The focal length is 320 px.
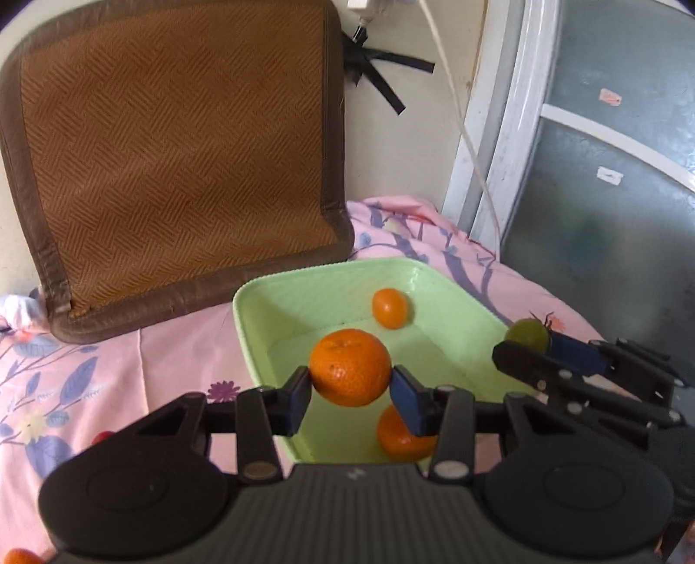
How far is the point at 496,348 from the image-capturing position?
165mm

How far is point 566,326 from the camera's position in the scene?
12.72 inches

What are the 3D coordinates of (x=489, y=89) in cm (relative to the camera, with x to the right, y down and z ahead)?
(22.0, -34.6, 42.0)

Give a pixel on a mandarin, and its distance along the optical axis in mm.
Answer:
(350, 367), 132 mm

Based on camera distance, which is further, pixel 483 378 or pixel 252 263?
pixel 252 263

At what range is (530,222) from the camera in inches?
18.50

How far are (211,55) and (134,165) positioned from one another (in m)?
0.13

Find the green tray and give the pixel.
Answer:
(256, 329)

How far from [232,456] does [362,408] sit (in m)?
0.09

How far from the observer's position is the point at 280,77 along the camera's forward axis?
0.894 ft

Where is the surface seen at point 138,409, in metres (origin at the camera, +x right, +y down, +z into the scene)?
(-0.146, 0.075, 0.172)

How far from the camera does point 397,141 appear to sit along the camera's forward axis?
1.422 feet

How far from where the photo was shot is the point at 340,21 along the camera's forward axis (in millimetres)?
268

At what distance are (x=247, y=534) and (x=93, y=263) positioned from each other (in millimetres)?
344

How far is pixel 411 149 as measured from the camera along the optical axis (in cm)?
45.6

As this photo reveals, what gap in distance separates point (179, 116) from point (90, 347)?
227 millimetres

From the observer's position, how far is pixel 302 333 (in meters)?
0.26

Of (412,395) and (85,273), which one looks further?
(85,273)

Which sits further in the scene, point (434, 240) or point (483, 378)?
point (434, 240)
